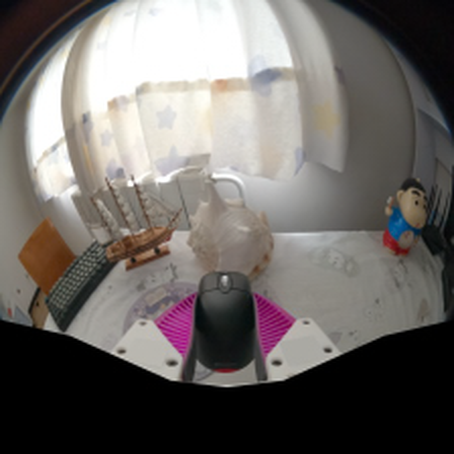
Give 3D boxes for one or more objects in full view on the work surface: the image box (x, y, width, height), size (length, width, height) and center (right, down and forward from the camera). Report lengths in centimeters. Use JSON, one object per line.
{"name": "large white seashell", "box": [186, 182, 88, 98], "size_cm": [20.5, 12.9, 14.6], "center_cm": [2.7, 1.6, 36.7]}

